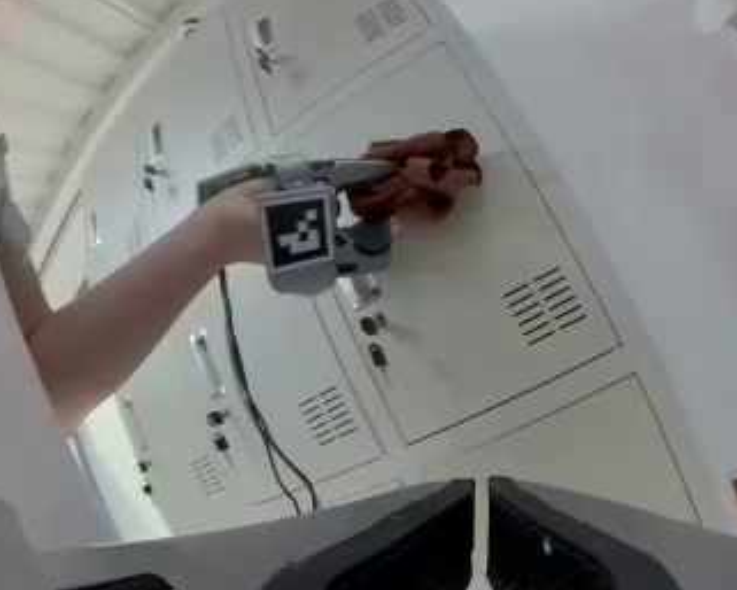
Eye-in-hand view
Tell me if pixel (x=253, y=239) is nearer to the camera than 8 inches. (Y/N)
N
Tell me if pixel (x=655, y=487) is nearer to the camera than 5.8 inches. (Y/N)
N
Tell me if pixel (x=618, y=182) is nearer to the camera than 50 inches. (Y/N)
Y
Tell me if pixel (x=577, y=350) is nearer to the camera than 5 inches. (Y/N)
N
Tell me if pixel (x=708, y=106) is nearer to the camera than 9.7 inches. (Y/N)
N
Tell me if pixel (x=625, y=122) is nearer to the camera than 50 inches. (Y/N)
Y
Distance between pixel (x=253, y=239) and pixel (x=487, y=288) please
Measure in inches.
8.7 inches
